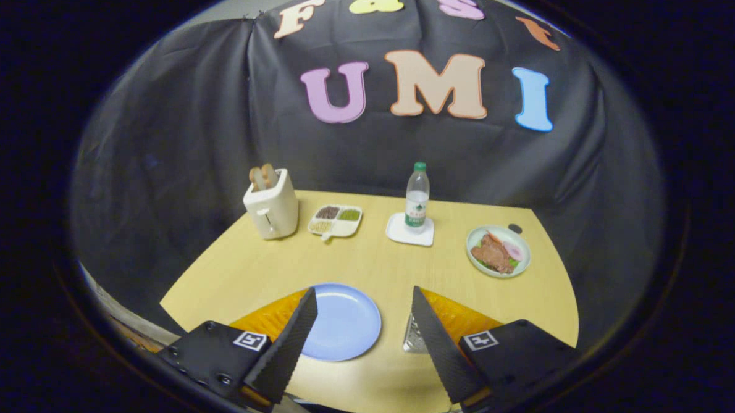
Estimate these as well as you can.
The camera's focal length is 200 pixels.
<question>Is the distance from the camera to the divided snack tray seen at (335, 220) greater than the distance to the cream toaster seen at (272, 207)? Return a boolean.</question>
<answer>True</answer>
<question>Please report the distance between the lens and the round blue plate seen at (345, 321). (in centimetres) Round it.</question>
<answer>Approx. 34 cm.</answer>
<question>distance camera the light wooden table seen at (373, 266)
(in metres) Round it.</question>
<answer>Approx. 0.48 m.</answer>
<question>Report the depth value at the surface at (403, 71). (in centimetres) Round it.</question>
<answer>Approx. 52 cm.</answer>
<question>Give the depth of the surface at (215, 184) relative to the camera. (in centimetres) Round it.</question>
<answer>Approx. 79 cm.</answer>
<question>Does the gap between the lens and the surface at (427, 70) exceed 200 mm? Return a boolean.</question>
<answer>True</answer>
